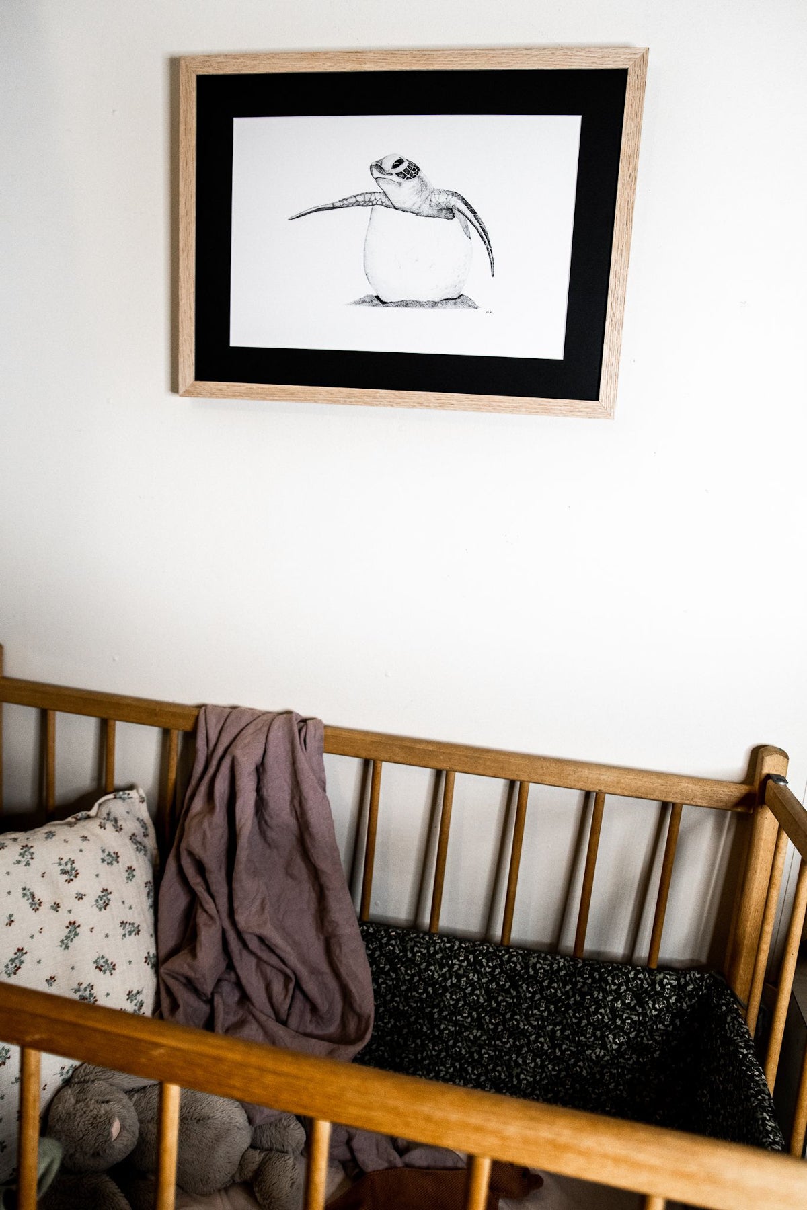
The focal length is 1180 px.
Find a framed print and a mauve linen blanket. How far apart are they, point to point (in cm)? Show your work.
Framed print: pixel (407, 225), depth ≈ 141.7 cm
Mauve linen blanket: pixel (261, 895), depth ≈ 147.0 cm
Difference in the image plane ≈ 83.8 cm
Depth difference = 147.0 - 141.7 = 5.3 cm
Total distance = sqrt(difference in the image plane^2 + depth difference^2) = sqrt(83.8^2 + 5.3^2) = 84.0 cm
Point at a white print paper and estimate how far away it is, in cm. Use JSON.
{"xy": [331, 242], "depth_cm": 144.1}
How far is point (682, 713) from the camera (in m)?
1.466
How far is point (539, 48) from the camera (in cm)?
135.3
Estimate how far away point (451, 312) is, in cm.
142.3
